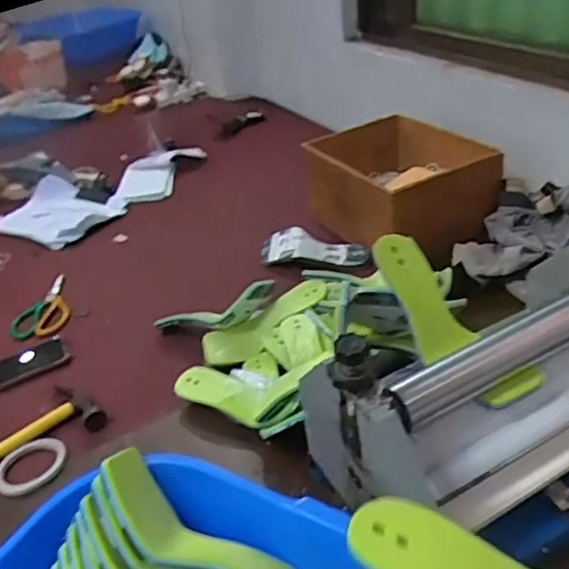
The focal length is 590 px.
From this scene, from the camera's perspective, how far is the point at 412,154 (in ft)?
4.25

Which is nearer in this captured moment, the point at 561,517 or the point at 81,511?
the point at 81,511

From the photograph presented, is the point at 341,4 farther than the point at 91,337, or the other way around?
the point at 341,4

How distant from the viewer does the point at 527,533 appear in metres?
0.58

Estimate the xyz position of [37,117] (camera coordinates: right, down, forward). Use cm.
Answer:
(-83.5, -56.4, 202.0)

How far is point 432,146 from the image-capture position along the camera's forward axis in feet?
4.08

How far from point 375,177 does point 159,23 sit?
139.4 centimetres

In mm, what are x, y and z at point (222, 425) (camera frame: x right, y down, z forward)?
(-86, 198, 830)

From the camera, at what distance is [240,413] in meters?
0.82

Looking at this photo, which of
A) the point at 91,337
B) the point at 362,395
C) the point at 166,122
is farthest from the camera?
the point at 166,122

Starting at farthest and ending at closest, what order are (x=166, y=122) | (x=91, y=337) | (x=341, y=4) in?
(x=166, y=122) → (x=341, y=4) → (x=91, y=337)

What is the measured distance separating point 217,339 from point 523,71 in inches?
30.83

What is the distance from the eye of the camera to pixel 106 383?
956 millimetres

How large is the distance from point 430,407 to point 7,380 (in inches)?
28.65

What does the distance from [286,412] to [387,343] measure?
16.7cm

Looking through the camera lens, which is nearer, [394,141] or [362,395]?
[362,395]

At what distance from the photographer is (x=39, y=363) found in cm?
101.1

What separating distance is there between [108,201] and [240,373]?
829 mm

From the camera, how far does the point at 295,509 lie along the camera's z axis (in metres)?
0.53

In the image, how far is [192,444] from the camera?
82.7 cm

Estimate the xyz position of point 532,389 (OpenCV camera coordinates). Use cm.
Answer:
(25.8, 10.9, 61.0)

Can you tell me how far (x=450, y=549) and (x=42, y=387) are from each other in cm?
76.3

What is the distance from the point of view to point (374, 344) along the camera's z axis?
80.2 cm
